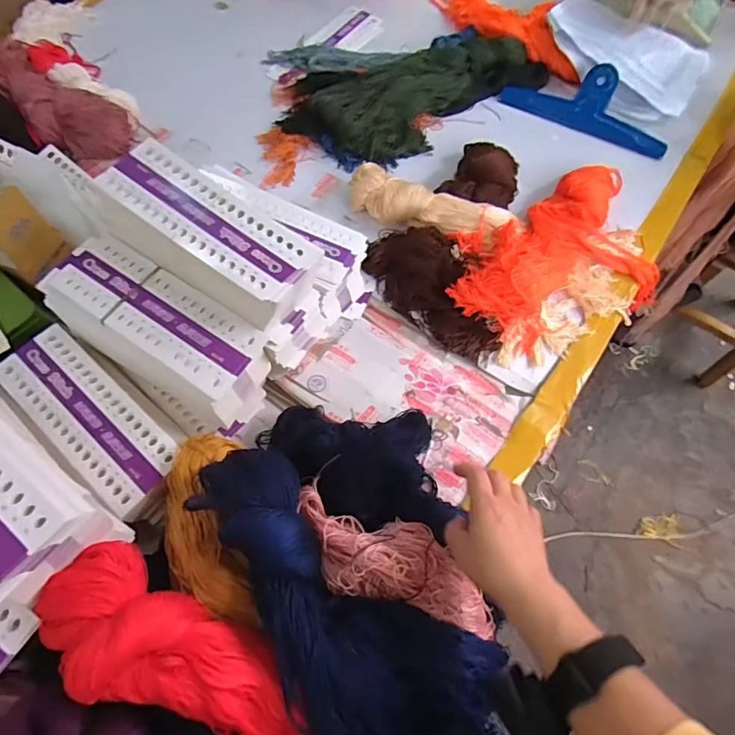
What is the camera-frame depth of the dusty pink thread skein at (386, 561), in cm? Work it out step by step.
Edge pixels: (302, 488), (494, 638)
Real size across the line of sight ≈ 23.4 cm
Apparent size = sqrt((494 - 302)^2 + (638 - 488)^2) = 244 px
Focal length ≈ 480 px
Depth = focal length * real size / apparent size = 480 * 23.4 / 244 = 46.0 cm
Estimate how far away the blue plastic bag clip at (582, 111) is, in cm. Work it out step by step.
Edge pixels: (502, 90), (666, 150)
Real size across the line of sight ≈ 30.9 cm
Apparent size = sqrt((666 - 502)^2 + (150 - 90)^2) = 175 px
Depth = focal length * real size / apparent size = 480 * 30.9 / 175 = 84.8 cm
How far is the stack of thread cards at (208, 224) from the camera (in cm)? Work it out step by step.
Edge pixels: (105, 170), (300, 297)
Real size across the line of sight ≈ 25.5 cm
Apparent size = sqrt((300 - 105)^2 + (297 - 170)^2) = 233 px
Depth = focal length * real size / apparent size = 480 * 25.5 / 233 = 52.5 cm
